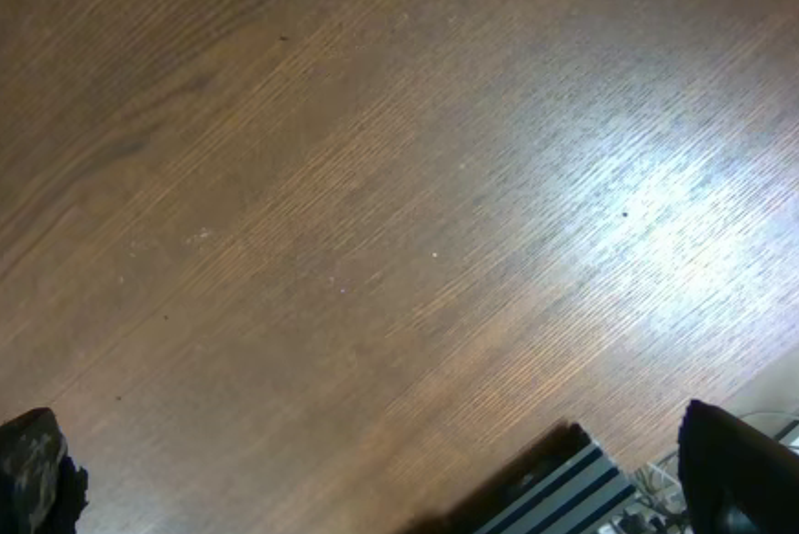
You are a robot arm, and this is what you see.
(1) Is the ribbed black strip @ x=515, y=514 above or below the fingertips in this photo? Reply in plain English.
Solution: The ribbed black strip @ x=515, y=514 appears below the fingertips in the photo.
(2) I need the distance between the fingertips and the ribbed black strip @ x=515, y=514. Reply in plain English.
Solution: About 14.0 in.
